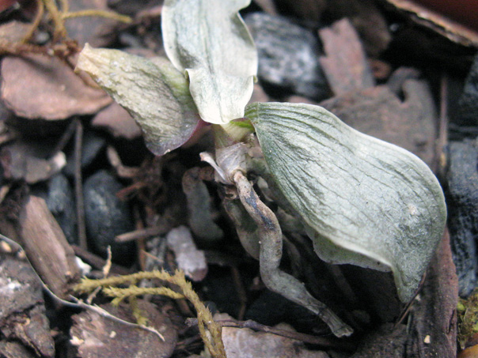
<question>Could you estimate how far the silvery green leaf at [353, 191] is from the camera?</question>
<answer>Roughly 6.9 centimeters.</answer>
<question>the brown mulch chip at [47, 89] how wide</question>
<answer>Roughly 1.1 centimeters.</answer>
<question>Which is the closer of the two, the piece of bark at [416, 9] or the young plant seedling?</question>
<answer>The young plant seedling.</answer>
